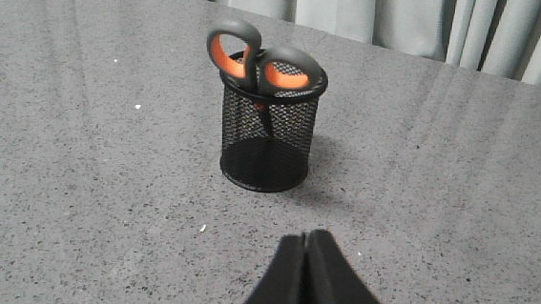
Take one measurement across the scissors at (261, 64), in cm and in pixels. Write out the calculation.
Real span ≈ 7.5 cm
Endpoints: (208, 36), (307, 89)
Apparent span = √((307 − 208)² + (89 − 36)²) = 112 px
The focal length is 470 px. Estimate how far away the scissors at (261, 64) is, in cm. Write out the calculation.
Distance = focal length × real span ÷ apparent span = 470 × 7.5 ÷ 112 = 31.5 cm
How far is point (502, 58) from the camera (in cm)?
71.2
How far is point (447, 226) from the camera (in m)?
0.397
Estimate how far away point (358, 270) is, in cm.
34.5
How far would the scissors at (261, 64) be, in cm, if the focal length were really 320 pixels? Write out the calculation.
Distance = focal length × real span ÷ apparent span = 320 × 7.5 ÷ 112 = 21.4 cm
